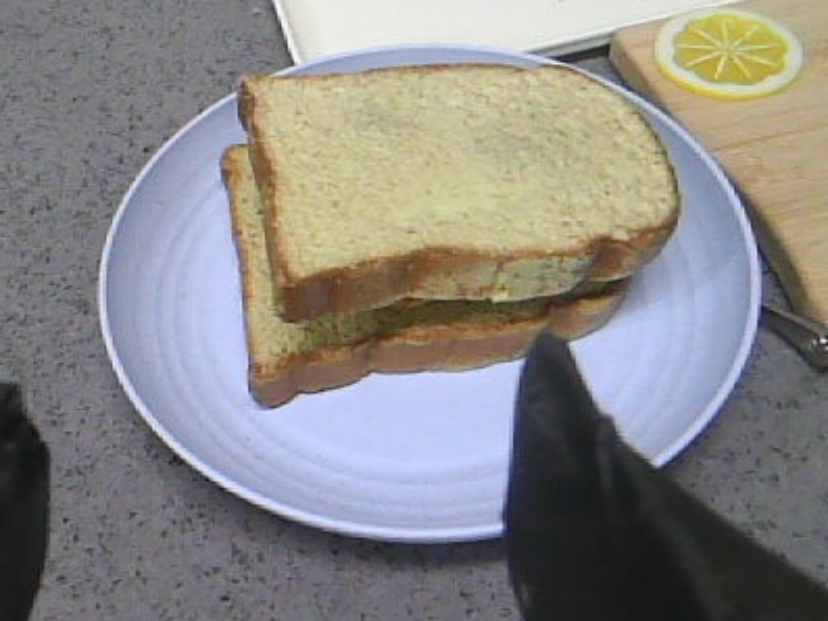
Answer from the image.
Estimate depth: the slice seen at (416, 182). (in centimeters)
33.9 cm

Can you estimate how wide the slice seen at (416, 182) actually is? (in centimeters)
13.9 cm

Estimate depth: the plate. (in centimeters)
33.4 cm

